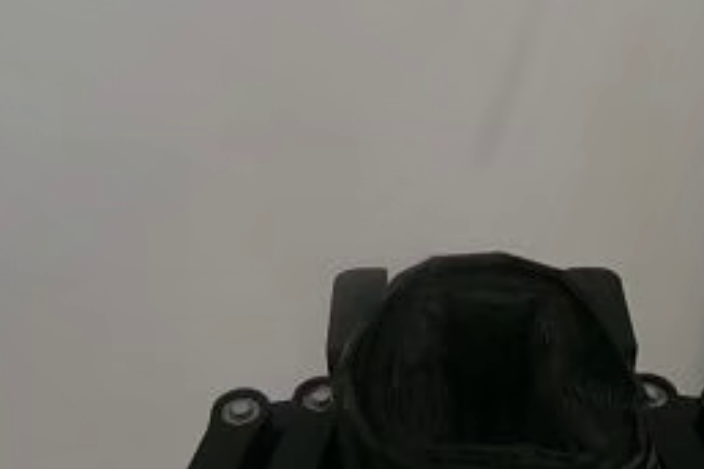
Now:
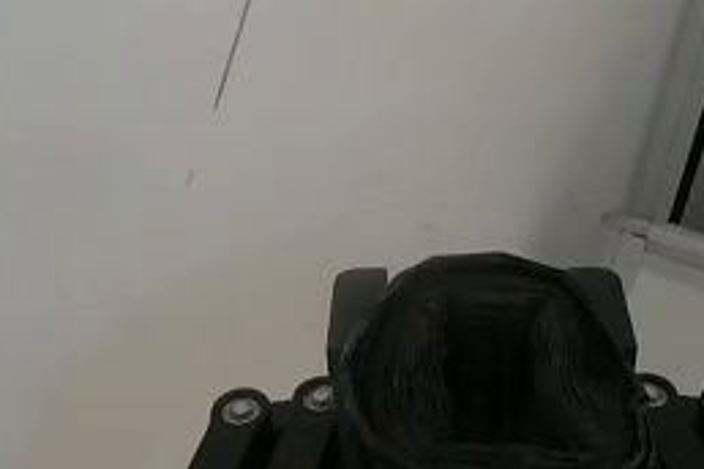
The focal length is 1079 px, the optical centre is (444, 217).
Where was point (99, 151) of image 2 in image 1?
[403, 198]
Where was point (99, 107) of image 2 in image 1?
[405, 166]
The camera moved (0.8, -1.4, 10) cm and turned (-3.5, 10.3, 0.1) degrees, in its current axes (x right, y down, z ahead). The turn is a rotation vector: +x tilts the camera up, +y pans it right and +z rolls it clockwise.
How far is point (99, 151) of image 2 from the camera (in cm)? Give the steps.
Match in image 1: (403, 198)
Lens distortion: small
Corrected for the turn = (403, 198) rotated by (3.5, -10.3, -0.1) degrees = (205, 131)
Disparity in x = 205 − 99 = 106 px
Pixels from centre = 205 − 444 = -239 px
Depth = (focal length × move right − pixels from centre × move ahead) / disparity = (1079 × 0.8 − (-239) × 10) / 106 = (863.2 − (-2390)) / 106 = 3253.2 / 106 = 30.7 cm
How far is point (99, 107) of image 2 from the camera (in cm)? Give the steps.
Match in image 1: (405, 166)
Lens distortion: small
Corrected for the turn = (405, 166) rotated by (3.5, -10.3, -0.1) degrees = (206, 98)
Disparity in x = 206 − 99 = 107 px
Pixels from centre = 206 − 444 = -238 px
Depth = (focal length × move right − pixels from centre × move ahead) / disparity = (1079 × 0.8 − (-238) × 10) / 107 = (863.2 − (-2380)) / 107 = 3243.2 / 107 = 30.3 cm
